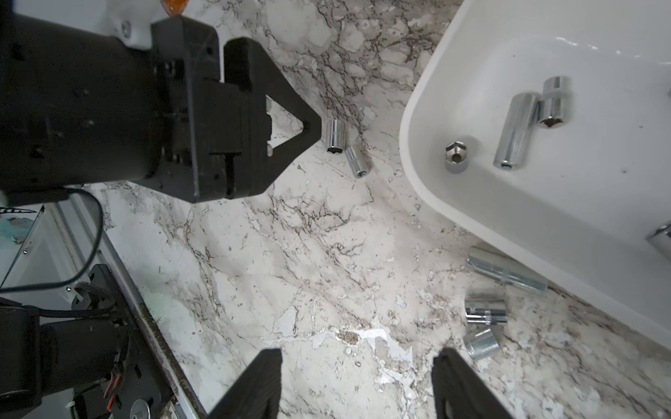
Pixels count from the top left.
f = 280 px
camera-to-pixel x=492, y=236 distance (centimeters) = 13.6
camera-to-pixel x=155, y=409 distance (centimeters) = 28.6
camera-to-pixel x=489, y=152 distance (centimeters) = 20.1
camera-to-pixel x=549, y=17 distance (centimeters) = 18.4
